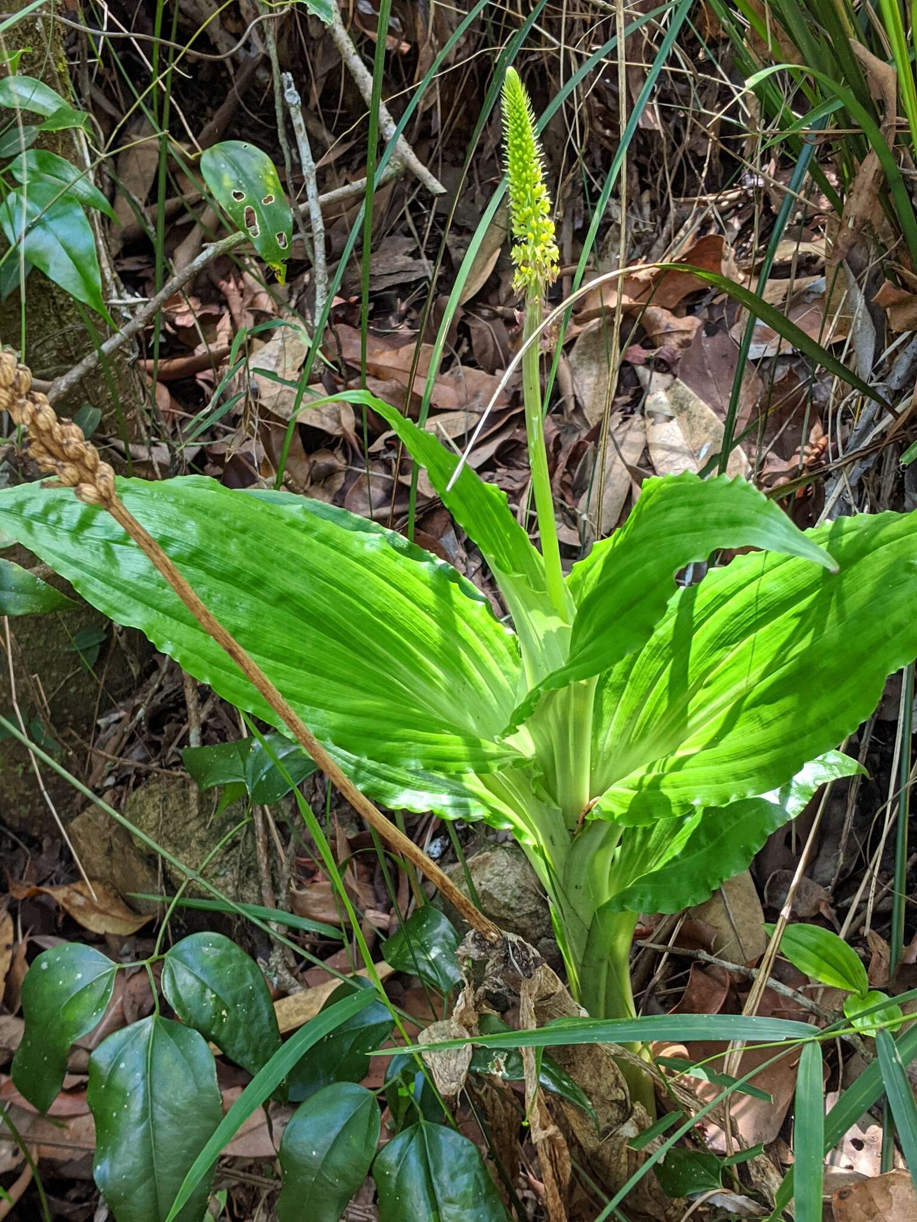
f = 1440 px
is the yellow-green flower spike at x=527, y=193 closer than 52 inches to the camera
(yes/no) Yes
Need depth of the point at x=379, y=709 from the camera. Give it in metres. About 0.773 metres.
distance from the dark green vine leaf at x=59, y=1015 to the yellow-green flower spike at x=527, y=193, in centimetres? Best guess: 50.7 centimetres.
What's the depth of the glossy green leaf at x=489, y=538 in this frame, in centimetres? I'd say 78.3 centimetres.
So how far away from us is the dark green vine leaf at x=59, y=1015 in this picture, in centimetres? It's about 79.2 centimetres away.
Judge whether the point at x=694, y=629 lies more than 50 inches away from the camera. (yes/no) No
